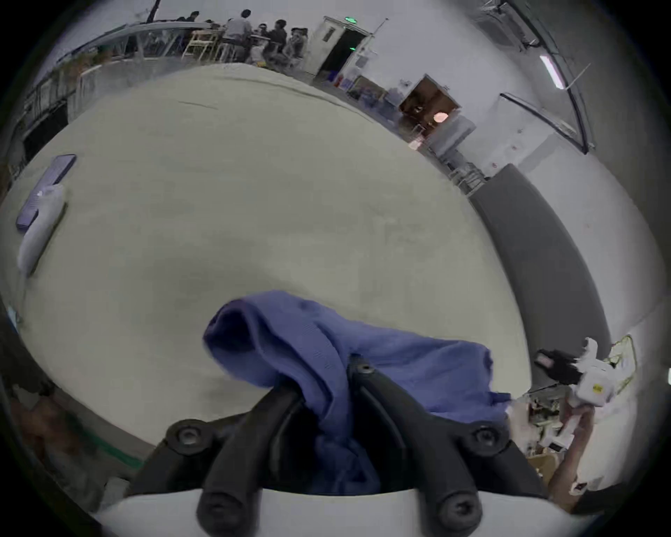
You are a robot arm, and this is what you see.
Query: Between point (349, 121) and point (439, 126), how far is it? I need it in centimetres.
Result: 708.5
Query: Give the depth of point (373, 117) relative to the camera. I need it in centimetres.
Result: 390.2
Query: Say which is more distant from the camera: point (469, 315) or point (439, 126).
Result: point (439, 126)
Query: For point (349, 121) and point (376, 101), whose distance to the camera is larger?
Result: point (376, 101)
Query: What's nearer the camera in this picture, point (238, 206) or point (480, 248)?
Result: point (238, 206)
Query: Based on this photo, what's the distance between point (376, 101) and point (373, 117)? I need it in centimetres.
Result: 120.9
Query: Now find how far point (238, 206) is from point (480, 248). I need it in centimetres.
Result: 99.9
